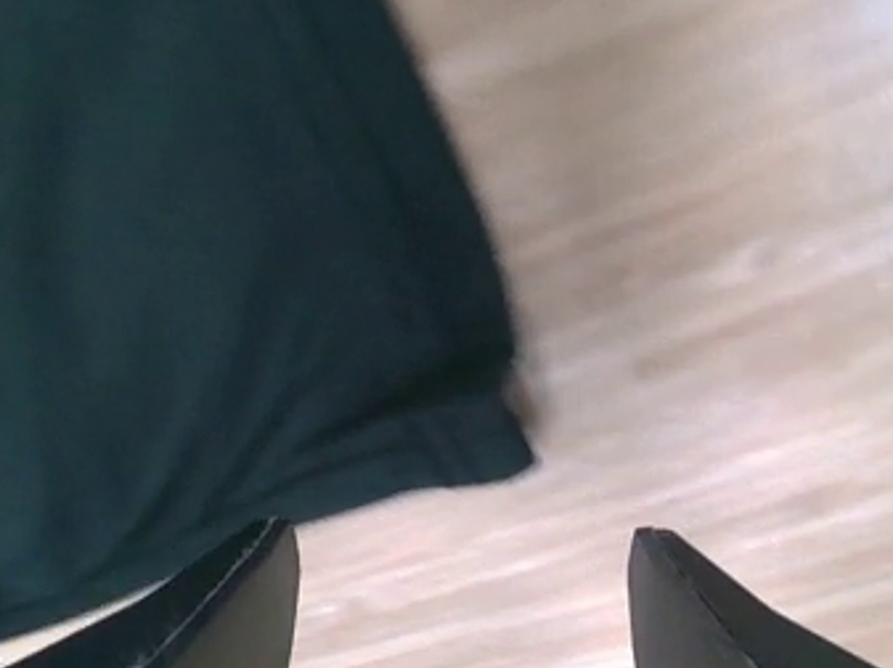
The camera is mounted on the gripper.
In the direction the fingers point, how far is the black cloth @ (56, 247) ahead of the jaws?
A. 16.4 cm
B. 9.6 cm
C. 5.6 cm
C. 5.6 cm
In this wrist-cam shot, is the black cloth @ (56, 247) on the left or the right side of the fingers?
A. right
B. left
B. left
